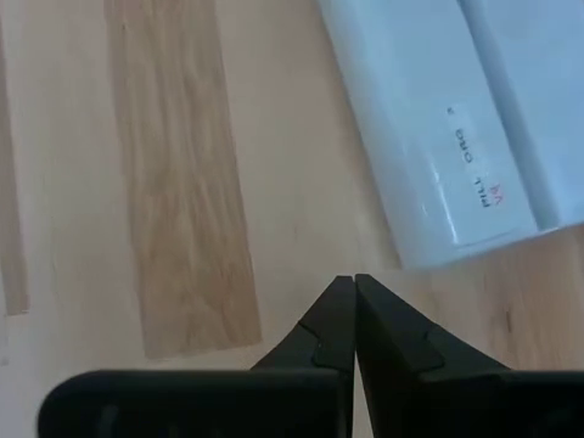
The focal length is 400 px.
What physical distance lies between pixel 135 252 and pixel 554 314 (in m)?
0.17

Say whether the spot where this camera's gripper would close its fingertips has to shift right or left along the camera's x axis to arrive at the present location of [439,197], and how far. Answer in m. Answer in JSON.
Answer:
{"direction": "right", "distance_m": 0.030}

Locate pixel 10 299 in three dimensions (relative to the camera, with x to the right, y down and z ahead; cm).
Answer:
(-11.0, 3.2, 16.0)

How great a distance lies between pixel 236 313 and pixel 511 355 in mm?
110

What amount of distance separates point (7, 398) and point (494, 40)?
0.22 metres

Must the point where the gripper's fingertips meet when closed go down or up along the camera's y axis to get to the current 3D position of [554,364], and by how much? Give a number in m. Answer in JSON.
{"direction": "down", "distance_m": 0.039}

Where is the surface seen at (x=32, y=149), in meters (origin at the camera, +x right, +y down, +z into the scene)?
(-0.104, -0.028, 0.164)

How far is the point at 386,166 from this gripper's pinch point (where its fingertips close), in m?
0.05

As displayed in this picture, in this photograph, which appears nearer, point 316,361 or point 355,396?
point 316,361

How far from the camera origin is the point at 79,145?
0.537 feet

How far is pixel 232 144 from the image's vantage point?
0.529 feet

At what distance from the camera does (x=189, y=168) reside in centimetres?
16.1

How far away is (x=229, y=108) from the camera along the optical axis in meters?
0.16

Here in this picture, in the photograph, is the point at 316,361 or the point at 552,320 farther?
the point at 552,320

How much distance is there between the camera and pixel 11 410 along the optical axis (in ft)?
0.51

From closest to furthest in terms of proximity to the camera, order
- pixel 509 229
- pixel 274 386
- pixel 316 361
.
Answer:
pixel 274 386, pixel 316 361, pixel 509 229

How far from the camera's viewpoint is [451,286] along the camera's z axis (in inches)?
6.04

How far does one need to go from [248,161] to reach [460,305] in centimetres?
10.2

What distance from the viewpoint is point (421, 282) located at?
0.15m

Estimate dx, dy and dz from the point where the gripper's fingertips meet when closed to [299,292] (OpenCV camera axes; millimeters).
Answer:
(-14, 10, 47)

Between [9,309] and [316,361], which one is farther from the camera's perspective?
[9,309]

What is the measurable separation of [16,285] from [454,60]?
0.18m

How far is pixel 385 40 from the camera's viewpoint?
0.13 meters

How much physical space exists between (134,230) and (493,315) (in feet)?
0.48

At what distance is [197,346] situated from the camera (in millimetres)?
155

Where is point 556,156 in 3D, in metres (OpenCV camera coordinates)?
(0.087, -0.021, 0.124)

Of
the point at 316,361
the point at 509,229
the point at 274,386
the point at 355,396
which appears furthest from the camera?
the point at 355,396
